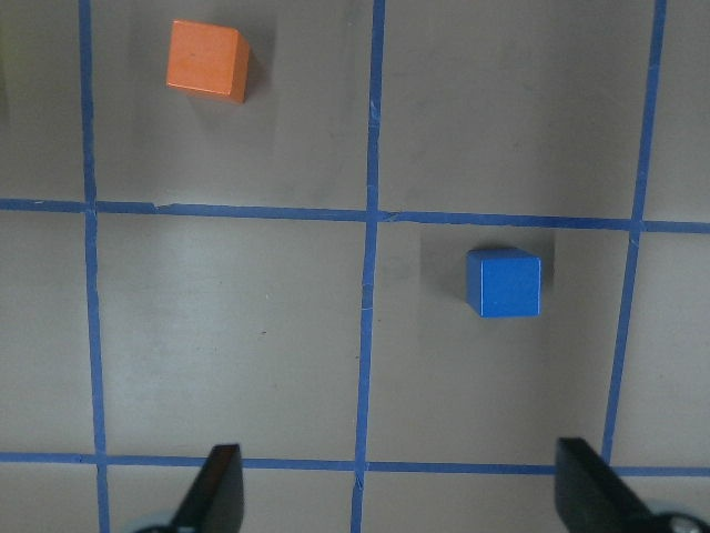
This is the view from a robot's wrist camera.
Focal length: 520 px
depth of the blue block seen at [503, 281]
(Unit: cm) ~41.3 centimetres.
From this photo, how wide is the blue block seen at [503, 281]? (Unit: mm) ~66 millimetres.
